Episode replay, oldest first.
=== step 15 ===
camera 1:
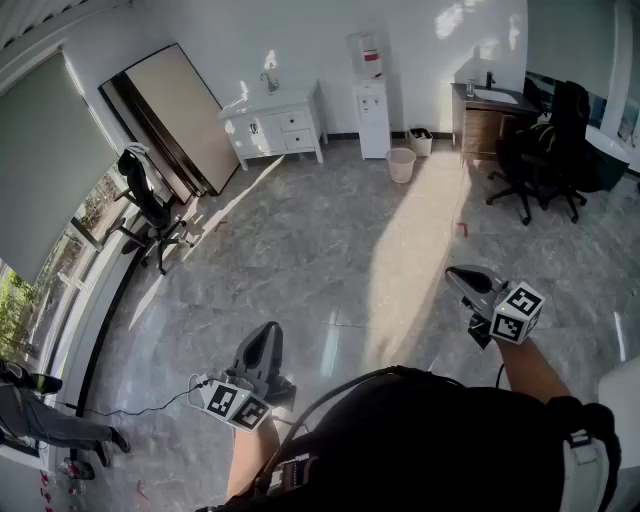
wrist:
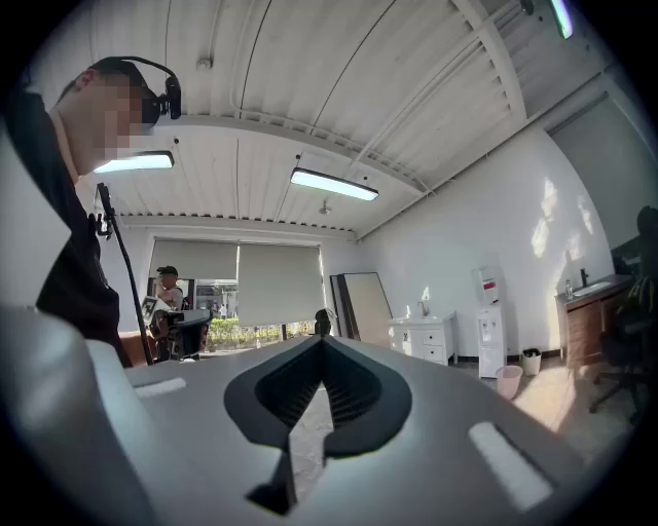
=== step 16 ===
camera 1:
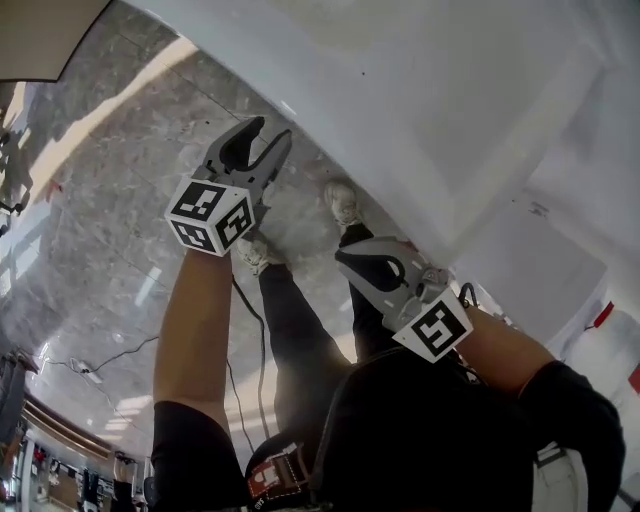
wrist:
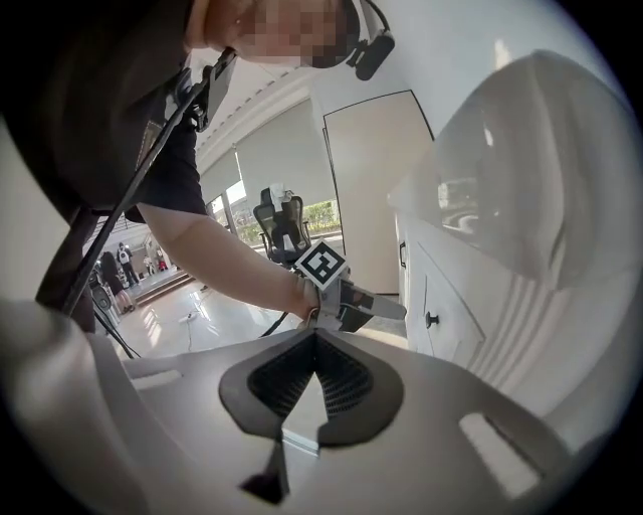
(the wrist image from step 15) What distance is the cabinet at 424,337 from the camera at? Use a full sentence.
Looking through the camera, the cabinet at 424,337 is about 193 cm away.

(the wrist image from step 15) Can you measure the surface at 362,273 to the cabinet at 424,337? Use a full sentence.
The distance of the surface at 362,273 from the cabinet at 424,337 is about 175 cm.

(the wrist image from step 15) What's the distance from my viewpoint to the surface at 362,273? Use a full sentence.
The camera is separated from the surface at 362,273 by 332 cm.

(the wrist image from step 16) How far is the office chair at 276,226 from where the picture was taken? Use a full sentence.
The scene depth at the office chair at 276,226 is 164 cm.

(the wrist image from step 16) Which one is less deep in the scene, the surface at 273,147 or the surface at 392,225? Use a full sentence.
Between the surface at 273,147 and the surface at 392,225, the one that comes first in depth is the surface at 392,225.

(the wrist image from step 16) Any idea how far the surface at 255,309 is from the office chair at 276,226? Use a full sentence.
distance from the surface at 255,309 to the office chair at 276,226 is roughly 96 cm

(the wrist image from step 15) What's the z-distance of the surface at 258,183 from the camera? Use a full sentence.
Judging by eye, the surface at 258,183 is 203 cm from the camera.

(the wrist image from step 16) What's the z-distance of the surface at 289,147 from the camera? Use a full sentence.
Along the camera's viewing axis, the surface at 289,147 is 209 cm out.

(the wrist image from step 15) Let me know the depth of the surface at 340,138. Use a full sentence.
The photo places the surface at 340,138 at a depth of 149 cm.

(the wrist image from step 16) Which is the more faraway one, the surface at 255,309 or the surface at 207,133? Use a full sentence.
Of the surface at 255,309 and the surface at 207,133, the more remote from the camera is the surface at 207,133.

